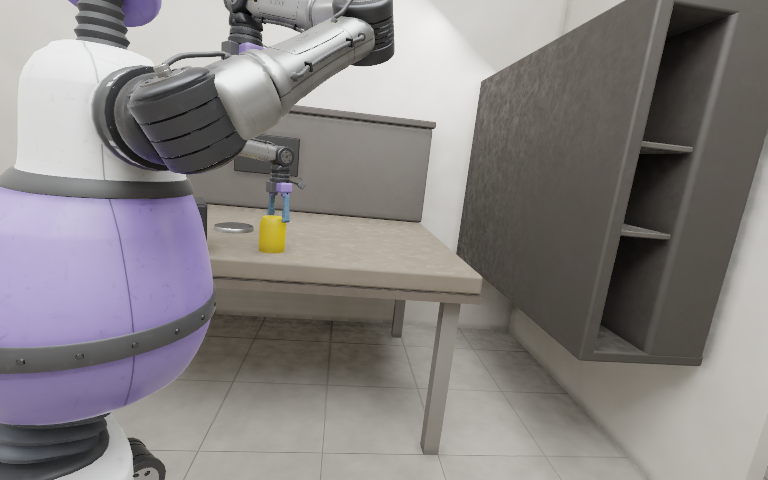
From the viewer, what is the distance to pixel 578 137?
1.351 meters

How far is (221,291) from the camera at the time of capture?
2.526 m

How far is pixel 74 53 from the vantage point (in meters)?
0.488

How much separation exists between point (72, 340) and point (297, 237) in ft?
3.893

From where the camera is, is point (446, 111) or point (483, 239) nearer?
point (483, 239)

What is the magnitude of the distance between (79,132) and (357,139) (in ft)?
6.009

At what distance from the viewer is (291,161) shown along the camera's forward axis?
131.5cm

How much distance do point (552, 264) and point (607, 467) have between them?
0.862 metres

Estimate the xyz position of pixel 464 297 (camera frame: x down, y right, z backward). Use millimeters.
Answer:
(198, 277, -1322)

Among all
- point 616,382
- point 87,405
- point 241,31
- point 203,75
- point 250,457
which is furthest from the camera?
point 616,382

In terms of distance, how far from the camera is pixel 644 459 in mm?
1530

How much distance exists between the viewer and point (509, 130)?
1931 millimetres

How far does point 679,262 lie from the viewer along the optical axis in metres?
1.213

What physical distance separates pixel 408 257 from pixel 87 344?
1122mm

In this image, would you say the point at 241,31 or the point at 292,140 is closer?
the point at 241,31

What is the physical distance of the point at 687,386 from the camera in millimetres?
1373

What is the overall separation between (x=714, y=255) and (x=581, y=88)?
0.695 meters

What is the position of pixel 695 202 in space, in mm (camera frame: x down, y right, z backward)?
(-115, 951, -1175)

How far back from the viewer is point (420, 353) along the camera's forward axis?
231.2 cm

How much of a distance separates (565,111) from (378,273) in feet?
3.061

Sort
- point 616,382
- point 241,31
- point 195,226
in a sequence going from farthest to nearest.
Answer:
point 616,382, point 241,31, point 195,226

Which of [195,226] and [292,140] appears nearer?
[195,226]

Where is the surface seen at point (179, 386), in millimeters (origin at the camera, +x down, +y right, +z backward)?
(670, -936, -1762)
